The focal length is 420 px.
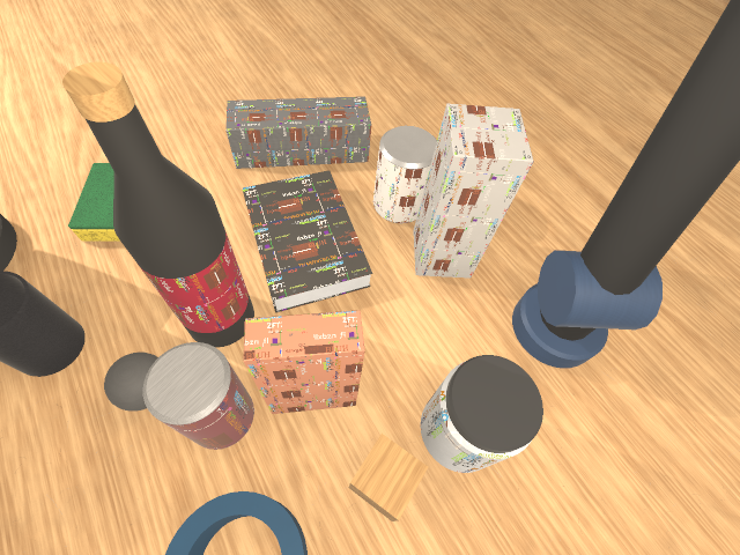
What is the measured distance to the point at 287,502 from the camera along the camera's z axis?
39.2 centimetres

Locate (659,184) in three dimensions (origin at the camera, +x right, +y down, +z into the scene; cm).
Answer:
(21.8, -7.0, 31.2)

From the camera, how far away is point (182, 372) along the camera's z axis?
1.072ft

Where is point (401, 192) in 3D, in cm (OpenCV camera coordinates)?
(4.0, -10.6, 51.9)

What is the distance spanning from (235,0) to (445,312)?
78.4cm

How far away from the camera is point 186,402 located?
315 mm

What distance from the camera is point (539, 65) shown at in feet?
2.64

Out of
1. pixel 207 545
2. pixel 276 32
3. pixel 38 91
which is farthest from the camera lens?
pixel 276 32

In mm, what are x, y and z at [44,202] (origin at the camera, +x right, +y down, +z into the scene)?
(-431, -99, 551)

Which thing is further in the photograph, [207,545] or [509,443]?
[207,545]

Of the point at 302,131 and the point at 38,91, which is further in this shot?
the point at 38,91

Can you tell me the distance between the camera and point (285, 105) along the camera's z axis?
58.2cm

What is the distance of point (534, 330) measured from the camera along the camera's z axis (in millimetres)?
467

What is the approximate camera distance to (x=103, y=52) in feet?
2.38

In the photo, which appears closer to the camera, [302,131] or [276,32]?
[302,131]

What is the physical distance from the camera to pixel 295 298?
1.590ft

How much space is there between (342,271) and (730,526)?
0.47 meters

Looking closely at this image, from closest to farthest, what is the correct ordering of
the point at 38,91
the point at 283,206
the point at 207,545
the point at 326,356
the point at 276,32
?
the point at 326,356
the point at 207,545
the point at 283,206
the point at 38,91
the point at 276,32

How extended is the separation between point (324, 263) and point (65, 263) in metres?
0.32

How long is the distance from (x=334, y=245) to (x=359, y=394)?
0.18 m

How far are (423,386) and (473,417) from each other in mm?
135

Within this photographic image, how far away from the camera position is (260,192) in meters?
0.55

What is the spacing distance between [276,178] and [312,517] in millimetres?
433
